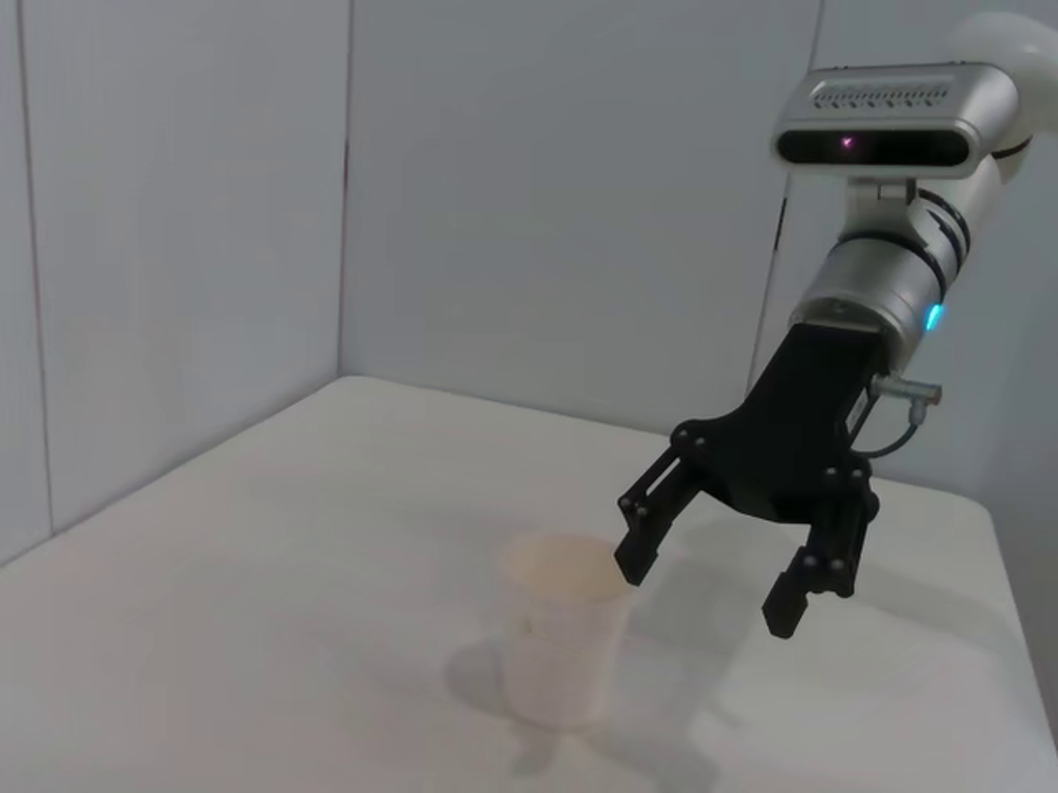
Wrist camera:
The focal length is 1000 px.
**Planning a pinch grasp: is the white paper cup narrower than the 30 mm finger gap? Write 1 for yes and 0 for no.**
0

**How far into the scene is the white paper cup, counting from the camera, in millimeters?**
532 mm.

**Roughly how long would you say the white paper cup is, in millimeters?**
97 mm.

